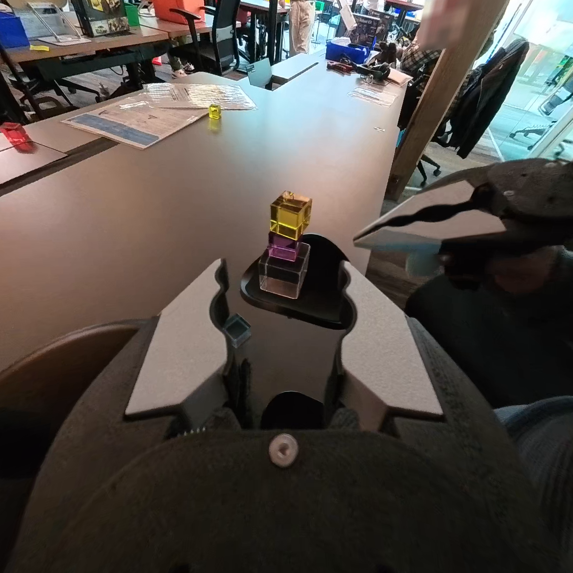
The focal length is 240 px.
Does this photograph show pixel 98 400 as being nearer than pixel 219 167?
Yes

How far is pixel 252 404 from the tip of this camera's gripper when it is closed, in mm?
167

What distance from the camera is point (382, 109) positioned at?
113.7cm

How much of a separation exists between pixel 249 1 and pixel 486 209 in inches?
196.83

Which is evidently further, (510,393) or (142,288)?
(510,393)

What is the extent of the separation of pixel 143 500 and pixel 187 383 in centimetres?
2.7

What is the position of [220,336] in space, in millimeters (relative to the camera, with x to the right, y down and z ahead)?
(-23, 17, 82)

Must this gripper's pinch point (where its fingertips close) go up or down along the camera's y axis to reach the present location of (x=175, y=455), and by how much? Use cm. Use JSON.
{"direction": "down", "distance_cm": 5.0}

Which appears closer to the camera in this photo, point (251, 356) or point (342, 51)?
point (251, 356)

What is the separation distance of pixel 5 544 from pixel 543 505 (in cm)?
36.1

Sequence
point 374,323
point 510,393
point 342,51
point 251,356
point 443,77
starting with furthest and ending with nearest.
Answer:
point 342,51
point 443,77
point 510,393
point 251,356
point 374,323

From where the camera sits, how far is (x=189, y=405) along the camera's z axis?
0.062 metres

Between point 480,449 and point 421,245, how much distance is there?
0.522 feet

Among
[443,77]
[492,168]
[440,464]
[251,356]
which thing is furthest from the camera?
[443,77]

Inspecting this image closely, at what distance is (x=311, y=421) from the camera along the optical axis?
0.239 metres

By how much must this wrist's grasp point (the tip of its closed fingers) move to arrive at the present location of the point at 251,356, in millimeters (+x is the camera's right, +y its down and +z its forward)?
(-41, 95, 122)

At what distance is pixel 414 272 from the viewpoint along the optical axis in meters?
0.219

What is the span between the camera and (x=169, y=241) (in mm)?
363

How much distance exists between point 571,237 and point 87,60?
2.379 meters

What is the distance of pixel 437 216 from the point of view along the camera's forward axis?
0.203 m

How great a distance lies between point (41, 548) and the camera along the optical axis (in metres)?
0.041

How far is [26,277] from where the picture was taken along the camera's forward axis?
0.296 metres

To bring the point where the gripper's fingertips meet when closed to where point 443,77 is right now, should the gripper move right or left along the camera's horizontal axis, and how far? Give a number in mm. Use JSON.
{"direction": "right", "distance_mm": 963}

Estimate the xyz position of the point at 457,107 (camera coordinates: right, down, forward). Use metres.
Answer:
(1.311, -1.371, 1.842)

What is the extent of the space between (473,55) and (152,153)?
1902 millimetres

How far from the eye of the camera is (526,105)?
369.5 centimetres

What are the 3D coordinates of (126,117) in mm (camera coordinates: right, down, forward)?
(-390, -412, 586)
